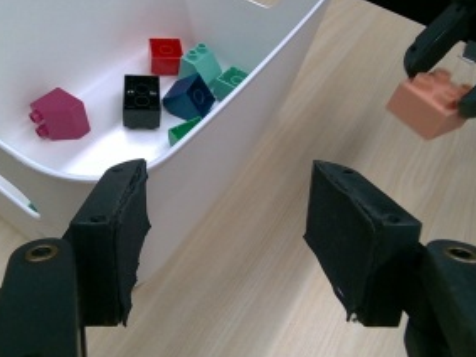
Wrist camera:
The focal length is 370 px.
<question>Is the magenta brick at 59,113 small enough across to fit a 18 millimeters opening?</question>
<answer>No</answer>
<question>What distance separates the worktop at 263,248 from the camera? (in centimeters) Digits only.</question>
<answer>27.6</answer>
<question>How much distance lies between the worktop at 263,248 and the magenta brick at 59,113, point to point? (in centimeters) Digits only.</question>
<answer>18.9</answer>
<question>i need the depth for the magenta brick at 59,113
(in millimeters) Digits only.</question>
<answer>287</answer>
